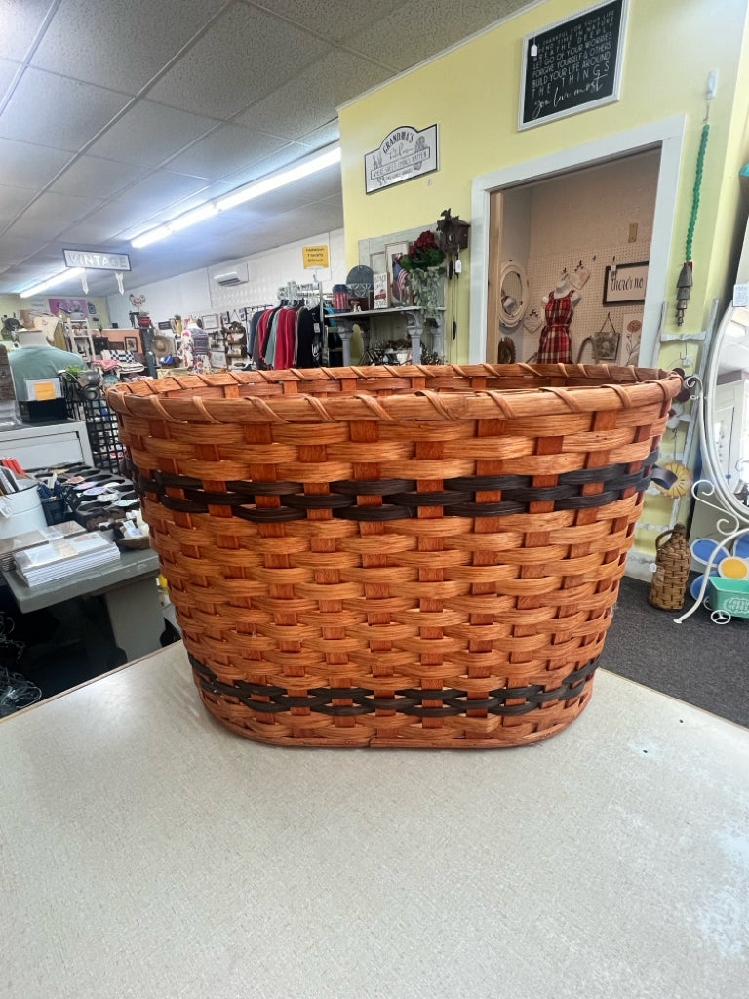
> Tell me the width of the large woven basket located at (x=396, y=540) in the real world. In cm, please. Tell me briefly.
It measures about 40.4 centimetres.
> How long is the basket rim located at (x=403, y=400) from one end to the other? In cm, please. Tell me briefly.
Maybe 47.6 centimetres.
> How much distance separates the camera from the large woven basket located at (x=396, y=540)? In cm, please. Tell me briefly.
50.2 centimetres from the camera.
